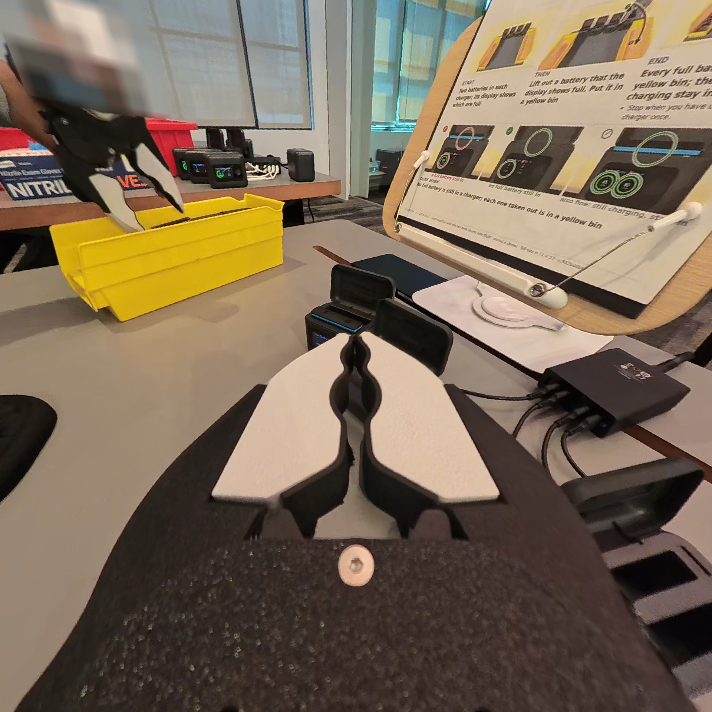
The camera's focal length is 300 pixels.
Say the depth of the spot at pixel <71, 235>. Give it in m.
Around 0.381 m.
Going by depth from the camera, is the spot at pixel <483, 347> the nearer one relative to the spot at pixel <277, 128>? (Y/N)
Y.
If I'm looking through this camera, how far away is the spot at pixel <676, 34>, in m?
Around 0.198 m.
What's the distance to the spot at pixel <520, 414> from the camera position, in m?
Around 0.276 m.
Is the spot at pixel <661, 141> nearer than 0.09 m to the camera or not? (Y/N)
N.
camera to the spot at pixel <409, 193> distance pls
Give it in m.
Around 0.377 m.
